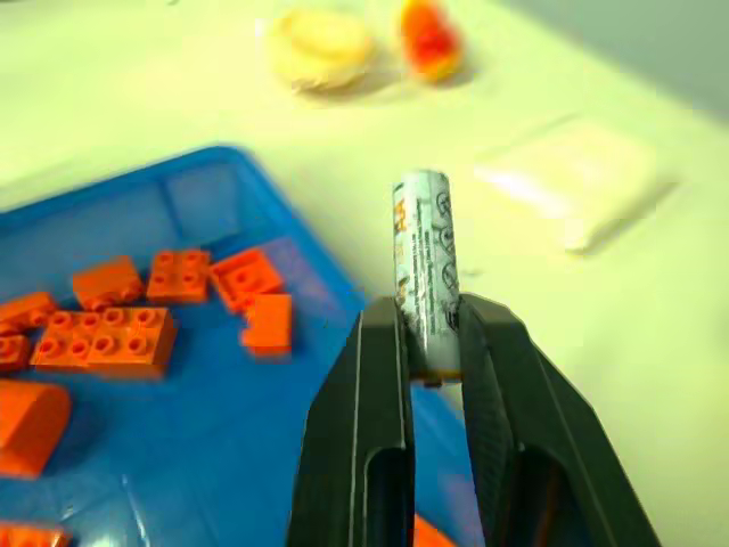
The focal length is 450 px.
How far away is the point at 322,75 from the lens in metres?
0.38

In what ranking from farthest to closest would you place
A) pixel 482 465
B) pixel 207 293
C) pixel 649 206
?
1. pixel 649 206
2. pixel 207 293
3. pixel 482 465

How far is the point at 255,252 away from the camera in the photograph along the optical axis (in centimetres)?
26.3

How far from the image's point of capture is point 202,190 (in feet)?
0.84

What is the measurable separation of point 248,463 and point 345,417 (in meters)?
0.16

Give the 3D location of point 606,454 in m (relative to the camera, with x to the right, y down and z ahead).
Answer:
(0.033, 0.024, 0.060)

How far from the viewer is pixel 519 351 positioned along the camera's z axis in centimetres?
7.1

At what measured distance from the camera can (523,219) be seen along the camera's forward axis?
0.31m

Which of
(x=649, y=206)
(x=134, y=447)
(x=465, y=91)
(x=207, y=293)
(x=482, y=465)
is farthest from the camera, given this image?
(x=465, y=91)

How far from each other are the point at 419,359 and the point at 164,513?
6.28 inches

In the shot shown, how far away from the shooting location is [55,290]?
0.781ft

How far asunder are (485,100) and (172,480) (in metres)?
0.37

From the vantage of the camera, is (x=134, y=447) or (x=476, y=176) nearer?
(x=134, y=447)

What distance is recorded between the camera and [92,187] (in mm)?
224

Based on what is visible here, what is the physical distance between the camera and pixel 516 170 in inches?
12.50

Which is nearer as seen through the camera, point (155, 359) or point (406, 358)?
point (406, 358)

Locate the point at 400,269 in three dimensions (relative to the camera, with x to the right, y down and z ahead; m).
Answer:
(0.009, -0.001, 0.102)

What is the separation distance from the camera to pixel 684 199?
12.98 inches

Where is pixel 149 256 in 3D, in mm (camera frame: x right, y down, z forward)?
(-122, -9, 259)

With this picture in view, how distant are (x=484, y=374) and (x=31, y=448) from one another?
0.667 ft

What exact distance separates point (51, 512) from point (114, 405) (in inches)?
1.87

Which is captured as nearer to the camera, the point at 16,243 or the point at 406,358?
the point at 406,358

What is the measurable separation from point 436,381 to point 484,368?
1.9cm
